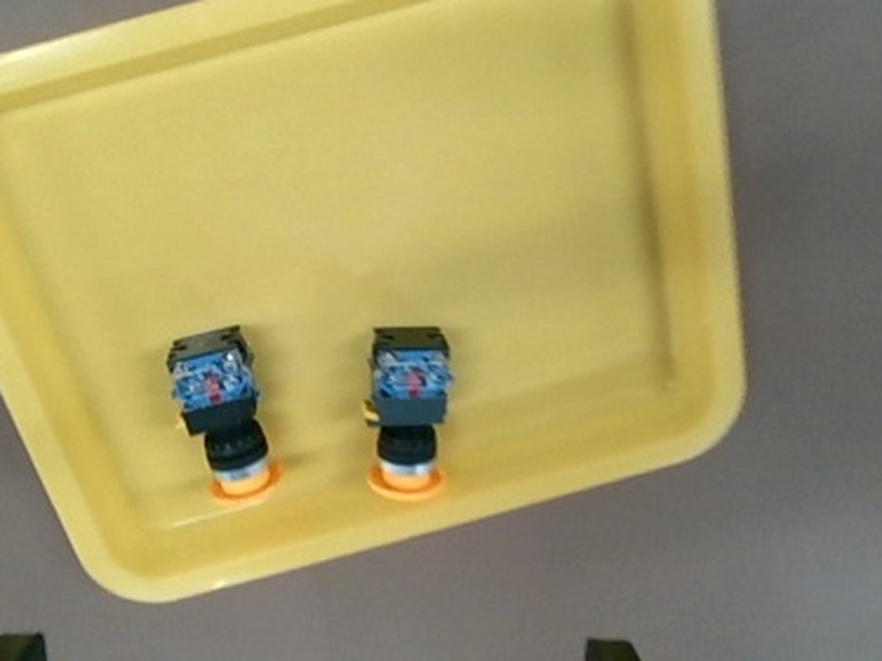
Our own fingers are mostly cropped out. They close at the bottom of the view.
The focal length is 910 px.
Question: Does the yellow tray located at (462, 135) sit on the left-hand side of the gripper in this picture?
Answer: no

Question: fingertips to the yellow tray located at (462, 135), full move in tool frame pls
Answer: right by 4.7 cm; up by 11.7 cm; forward by 26.0 cm

